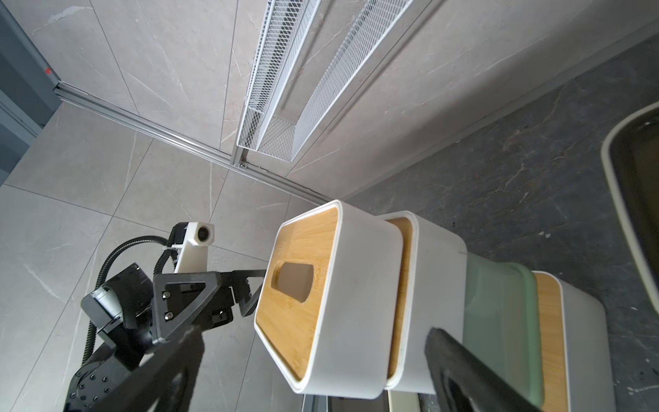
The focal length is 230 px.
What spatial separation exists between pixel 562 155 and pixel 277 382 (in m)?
0.877

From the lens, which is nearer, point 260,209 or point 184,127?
point 184,127

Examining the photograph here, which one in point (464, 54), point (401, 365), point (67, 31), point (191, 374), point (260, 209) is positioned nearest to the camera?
point (191, 374)

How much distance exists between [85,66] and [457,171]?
3.017ft

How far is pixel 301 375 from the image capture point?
5.67 inches

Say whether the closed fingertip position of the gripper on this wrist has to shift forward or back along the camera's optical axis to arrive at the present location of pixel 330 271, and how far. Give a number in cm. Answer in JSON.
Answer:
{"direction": "forward", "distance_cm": 5.6}

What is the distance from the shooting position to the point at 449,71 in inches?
15.81

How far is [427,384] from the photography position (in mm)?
166

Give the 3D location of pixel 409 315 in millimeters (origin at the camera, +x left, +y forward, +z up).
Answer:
(-66, 166, -73)

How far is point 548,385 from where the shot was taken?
19.6cm

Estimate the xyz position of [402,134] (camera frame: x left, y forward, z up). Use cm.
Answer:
(-20.5, 55.6, 16.2)

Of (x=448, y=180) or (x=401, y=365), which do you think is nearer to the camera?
(x=401, y=365)

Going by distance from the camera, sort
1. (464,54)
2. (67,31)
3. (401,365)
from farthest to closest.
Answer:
(67,31) > (464,54) > (401,365)

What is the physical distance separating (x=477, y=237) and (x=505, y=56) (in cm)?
26.9

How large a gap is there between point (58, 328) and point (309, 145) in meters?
0.771

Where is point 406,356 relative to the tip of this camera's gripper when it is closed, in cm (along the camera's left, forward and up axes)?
(-6.0, 6.2, -4.5)

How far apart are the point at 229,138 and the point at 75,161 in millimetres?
428

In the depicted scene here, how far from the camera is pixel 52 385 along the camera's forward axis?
1.783 feet

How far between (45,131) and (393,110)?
943mm

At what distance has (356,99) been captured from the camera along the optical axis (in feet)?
1.644

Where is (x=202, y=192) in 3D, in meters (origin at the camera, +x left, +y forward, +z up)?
(0.395, 0.792, 0.045)

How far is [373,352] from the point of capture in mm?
152

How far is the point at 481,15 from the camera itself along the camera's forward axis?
323mm

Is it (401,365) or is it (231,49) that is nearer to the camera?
(401,365)

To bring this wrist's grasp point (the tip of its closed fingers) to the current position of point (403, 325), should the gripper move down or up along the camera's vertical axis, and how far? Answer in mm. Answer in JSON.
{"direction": "down", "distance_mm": 28}

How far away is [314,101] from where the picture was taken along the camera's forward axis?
0.458 m

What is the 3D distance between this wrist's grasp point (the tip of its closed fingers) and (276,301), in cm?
14.7
